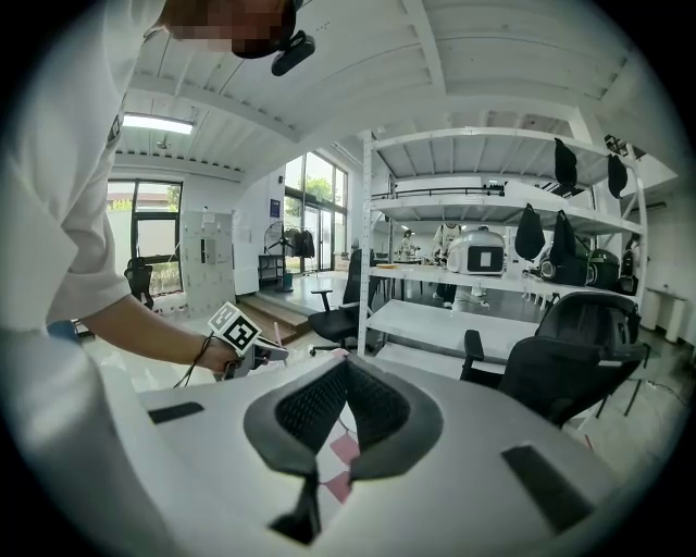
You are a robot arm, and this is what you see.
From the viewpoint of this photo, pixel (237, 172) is 2.65m away.
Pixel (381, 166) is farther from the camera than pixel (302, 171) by 1.72m.
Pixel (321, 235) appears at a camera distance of 5.20m.
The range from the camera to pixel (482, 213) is 0.92m.
